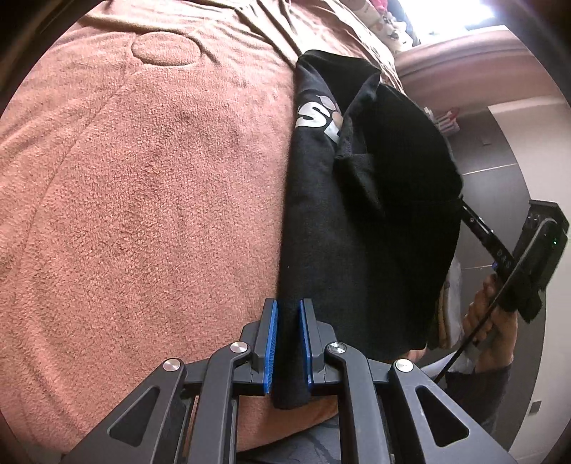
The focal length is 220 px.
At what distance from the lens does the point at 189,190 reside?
0.112m

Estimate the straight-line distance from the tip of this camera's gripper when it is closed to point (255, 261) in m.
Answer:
0.033

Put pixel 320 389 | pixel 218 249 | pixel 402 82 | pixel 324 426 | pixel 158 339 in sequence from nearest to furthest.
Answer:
pixel 320 389 < pixel 158 339 < pixel 218 249 < pixel 324 426 < pixel 402 82

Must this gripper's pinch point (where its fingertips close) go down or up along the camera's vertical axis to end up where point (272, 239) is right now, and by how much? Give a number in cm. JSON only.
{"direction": "up", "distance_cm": 4.0}

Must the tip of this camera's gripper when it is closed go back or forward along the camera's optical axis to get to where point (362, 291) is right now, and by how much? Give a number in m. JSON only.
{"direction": "forward", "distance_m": 0.034}

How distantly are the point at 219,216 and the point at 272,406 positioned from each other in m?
0.134

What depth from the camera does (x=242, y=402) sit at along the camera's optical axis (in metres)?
0.112

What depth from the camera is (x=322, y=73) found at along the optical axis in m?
0.213

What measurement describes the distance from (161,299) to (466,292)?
62.60 inches

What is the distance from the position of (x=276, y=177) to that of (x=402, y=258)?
0.135 m

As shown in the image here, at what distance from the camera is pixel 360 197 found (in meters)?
0.177

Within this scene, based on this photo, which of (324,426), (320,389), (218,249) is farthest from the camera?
(324,426)

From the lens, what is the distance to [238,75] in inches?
5.74

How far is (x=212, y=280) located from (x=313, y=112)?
0.568 feet

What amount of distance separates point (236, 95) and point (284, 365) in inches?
7.92

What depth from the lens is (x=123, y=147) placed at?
8.5cm

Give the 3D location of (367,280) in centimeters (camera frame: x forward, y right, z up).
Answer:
(17.0, 6.5, -2.7)

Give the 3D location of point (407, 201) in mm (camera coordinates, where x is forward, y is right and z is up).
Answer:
(177, 110, 41)

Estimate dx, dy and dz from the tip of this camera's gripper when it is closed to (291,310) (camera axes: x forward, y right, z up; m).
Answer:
(-0.001, 0.003, -0.004)

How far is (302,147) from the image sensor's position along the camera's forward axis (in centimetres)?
16.7

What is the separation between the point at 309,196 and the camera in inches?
6.05

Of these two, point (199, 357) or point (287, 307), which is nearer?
point (199, 357)

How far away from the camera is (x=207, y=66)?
0.405ft

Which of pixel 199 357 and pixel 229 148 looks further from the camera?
pixel 229 148

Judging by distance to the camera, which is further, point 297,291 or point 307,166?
point 307,166

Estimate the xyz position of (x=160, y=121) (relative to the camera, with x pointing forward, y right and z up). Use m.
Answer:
(0.100, -0.077, 0.076)

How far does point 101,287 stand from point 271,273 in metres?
0.104
